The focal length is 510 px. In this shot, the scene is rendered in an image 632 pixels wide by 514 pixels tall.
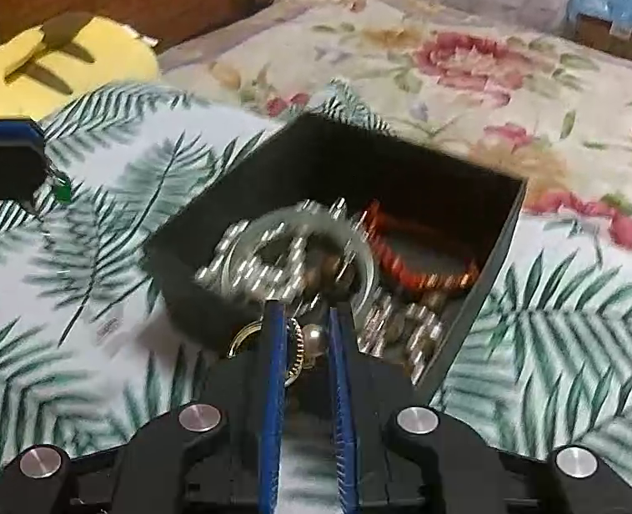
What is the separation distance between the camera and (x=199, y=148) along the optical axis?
353 mm

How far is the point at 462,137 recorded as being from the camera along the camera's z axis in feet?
2.754

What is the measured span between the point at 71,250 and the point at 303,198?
5.71 inches

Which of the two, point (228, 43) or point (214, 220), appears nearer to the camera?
point (214, 220)

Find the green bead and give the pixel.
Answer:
(62,191)

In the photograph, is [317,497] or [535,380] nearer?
[317,497]

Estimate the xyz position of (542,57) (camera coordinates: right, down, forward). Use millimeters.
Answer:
(537, -453, 1059)

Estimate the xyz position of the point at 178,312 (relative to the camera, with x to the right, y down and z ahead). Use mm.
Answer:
(-63, 26, 229)

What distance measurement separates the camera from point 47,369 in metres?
0.229

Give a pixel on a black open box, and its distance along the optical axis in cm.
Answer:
(226, 179), 24.0 cm

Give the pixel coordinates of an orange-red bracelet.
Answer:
(418, 256)

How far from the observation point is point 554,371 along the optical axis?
21.8cm

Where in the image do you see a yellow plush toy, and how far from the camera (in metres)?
[52,64], 0.634 metres

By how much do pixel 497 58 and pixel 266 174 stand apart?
1.001 metres

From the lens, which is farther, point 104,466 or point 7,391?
point 7,391

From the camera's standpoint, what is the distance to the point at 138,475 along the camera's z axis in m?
0.069

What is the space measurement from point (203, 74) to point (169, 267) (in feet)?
2.616

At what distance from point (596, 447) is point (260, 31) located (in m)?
1.091

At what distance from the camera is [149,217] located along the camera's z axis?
0.306 metres

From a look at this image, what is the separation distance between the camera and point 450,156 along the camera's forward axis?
0.791 ft

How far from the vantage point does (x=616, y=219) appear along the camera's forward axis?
67.2cm
